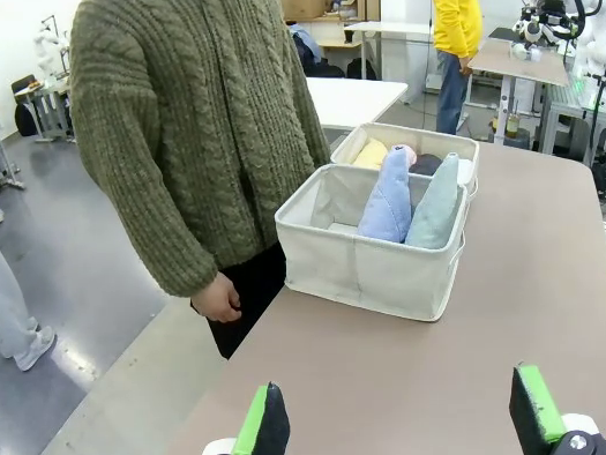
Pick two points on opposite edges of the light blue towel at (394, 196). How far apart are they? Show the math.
Actual size ≈ 6.4 cm
Edges: (374, 188), (409, 202)
Apparent size = √((409 − 374)² + (202 − 188)²) = 38 px
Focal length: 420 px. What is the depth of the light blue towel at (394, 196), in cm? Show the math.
Depth = focal length × actual size ÷ apparent size = 420 × 6.4 ÷ 38 = 70.7 cm
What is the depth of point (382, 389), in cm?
56.6
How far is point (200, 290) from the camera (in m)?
0.608
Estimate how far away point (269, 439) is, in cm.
11.5
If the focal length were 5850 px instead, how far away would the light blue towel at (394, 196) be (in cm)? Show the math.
Depth = focal length × actual size ÷ apparent size = 5850 × 6.4 ÷ 38 = 985.3 cm
